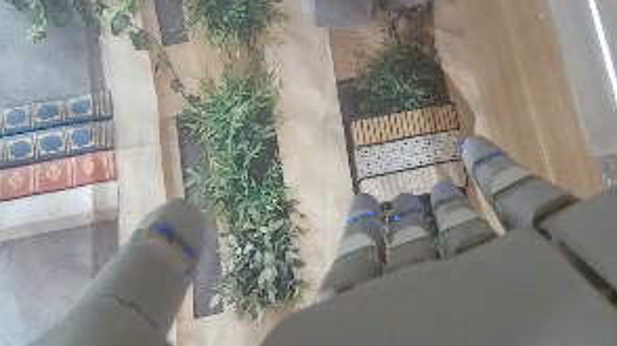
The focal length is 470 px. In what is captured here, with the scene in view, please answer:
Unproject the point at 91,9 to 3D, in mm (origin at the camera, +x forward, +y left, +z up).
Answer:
(576, 239, 172)

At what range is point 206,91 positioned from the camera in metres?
0.548

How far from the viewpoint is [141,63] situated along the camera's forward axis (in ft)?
1.851

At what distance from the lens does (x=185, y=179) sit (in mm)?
552

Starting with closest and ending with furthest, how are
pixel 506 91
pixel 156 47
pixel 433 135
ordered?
1. pixel 506 91
2. pixel 433 135
3. pixel 156 47

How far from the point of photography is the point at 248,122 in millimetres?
535

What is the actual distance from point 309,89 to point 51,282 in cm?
33.2

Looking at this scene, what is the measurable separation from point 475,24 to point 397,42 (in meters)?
0.094

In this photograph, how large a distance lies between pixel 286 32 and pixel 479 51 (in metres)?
0.212

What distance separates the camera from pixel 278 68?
52.8 cm

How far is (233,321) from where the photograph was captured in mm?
522

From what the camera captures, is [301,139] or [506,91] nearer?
[506,91]

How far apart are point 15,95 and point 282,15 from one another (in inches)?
12.38

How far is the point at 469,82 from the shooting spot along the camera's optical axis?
50.9 centimetres

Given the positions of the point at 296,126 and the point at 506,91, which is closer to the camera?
the point at 506,91

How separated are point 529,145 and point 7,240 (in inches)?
21.72

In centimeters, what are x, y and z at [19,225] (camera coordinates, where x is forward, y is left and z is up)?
(57.8, 30.4, -5.0)

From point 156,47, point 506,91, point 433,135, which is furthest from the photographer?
point 156,47

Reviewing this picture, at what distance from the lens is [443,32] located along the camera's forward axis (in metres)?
0.514

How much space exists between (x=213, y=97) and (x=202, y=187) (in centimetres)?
9.3

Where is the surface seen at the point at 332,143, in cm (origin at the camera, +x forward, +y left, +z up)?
(51.5, -3.0, 3.0)

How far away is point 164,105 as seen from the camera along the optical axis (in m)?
0.559
